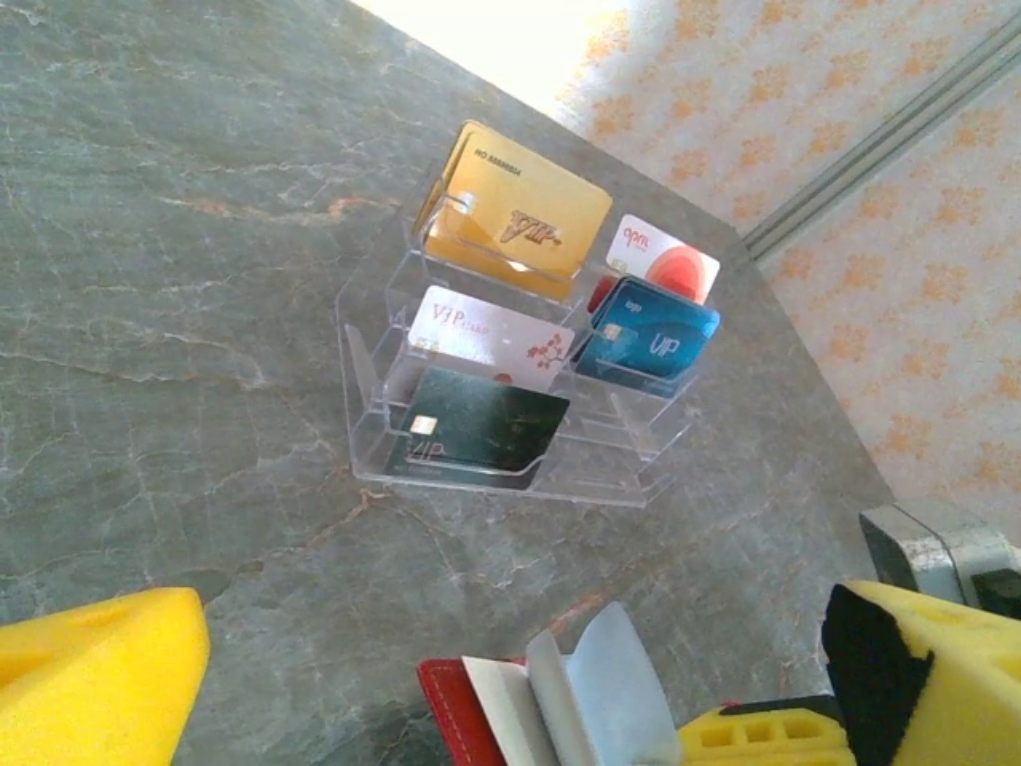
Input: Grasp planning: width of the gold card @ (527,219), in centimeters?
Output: approx. 5.7 cm
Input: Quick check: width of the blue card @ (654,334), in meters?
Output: approx. 0.059 m
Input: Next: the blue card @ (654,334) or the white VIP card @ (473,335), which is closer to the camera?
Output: the white VIP card
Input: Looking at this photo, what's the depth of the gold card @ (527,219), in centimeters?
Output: approx. 29.0 cm
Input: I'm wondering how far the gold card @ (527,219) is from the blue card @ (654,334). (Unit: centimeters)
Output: approx. 10.5 cm
